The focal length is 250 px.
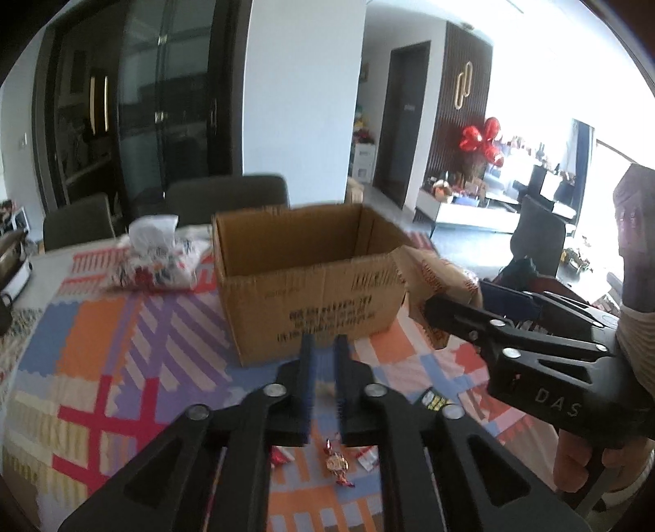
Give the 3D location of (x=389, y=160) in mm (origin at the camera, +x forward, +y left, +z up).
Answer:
(3105, -898, 1621)

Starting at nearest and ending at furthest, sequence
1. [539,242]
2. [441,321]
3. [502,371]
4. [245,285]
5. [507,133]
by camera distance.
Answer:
[502,371], [441,321], [245,285], [539,242], [507,133]

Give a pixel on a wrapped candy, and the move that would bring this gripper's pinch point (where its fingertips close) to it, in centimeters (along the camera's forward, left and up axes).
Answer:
(338, 465), offset (7.4, -1.4, -15.5)

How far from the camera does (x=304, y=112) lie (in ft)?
3.618

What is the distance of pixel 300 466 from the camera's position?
0.212 meters

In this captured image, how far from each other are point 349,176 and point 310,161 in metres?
2.424

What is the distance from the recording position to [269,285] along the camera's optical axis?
0.757 feet

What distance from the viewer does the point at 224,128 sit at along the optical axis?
1.118 m

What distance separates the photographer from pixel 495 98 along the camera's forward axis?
5.656 feet

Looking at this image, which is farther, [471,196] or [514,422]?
[471,196]

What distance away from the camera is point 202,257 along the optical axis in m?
0.466

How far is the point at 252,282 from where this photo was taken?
22.0 centimetres

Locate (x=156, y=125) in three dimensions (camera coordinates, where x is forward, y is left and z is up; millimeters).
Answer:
(991, 953, 865)

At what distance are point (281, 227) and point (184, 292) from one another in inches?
8.55

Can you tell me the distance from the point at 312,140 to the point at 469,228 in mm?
2046

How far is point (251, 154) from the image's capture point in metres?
1.177

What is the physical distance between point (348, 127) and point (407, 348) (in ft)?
4.158

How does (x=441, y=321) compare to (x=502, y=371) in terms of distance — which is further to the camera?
(x=441, y=321)
